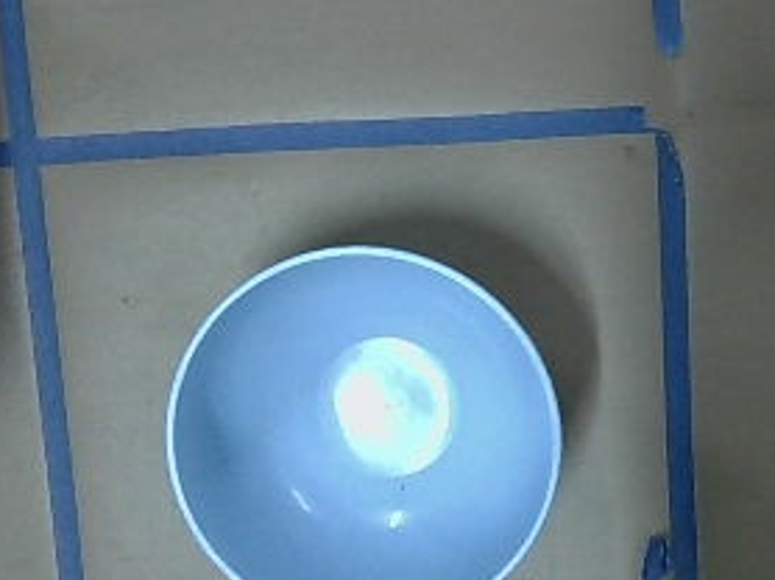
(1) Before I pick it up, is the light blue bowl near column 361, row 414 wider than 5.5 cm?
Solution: yes
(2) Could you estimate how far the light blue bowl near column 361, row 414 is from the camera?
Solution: approx. 49.1 cm
